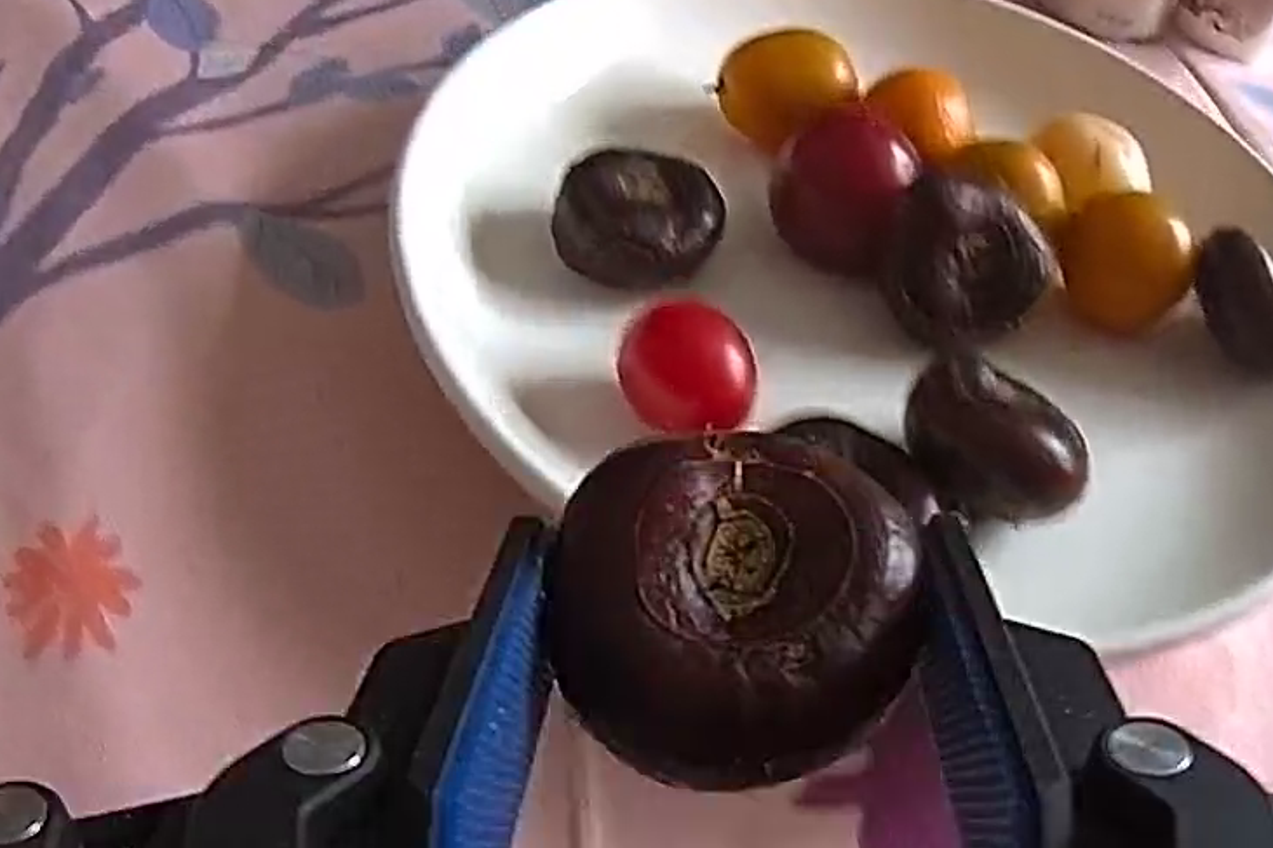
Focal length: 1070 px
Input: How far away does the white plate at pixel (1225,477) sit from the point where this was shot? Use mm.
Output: approx. 243 millimeters
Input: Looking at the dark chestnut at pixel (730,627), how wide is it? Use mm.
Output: approx. 39 millimeters
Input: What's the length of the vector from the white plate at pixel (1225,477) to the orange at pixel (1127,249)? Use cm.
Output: approx. 6.3 centimeters
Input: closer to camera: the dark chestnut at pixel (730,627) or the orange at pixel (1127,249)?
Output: the dark chestnut
